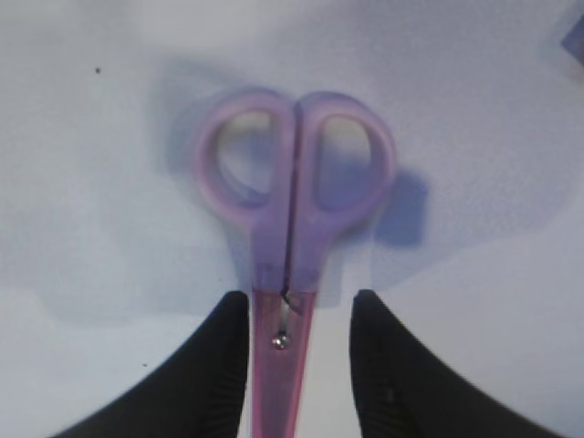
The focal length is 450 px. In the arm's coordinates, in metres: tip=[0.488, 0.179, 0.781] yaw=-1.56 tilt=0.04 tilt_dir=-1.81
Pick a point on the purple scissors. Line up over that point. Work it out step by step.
Purple scissors: at (293, 230)
Spot straight below the gripper: (299, 298)
Offset right in the picture ≈ -0.002 m
Offset up in the picture ≈ 0.022 m
Picture right, in the arm's axes = (cos(yaw), sin(yaw)) = (cos(-1.56), sin(-1.56)) = (0.011, -1.000)
Picture up, in the arm's axes = (-sin(yaw), cos(yaw)) = (1.000, 0.011)
Move = offset right · picture right + offset up · picture up = -0.002 · (0.011, -1.000) + 0.022 · (1.000, 0.011) = (0.022, 0.002) m
Target = tip + move = (0.488, 0.179) + (0.022, 0.002) = (0.510, 0.181) m
Distance to move = √(0.022² + 0.002²) = 0.022 m
Lined up before the move (within 0.02 m)? 0.022 ≥ 0.02, so no
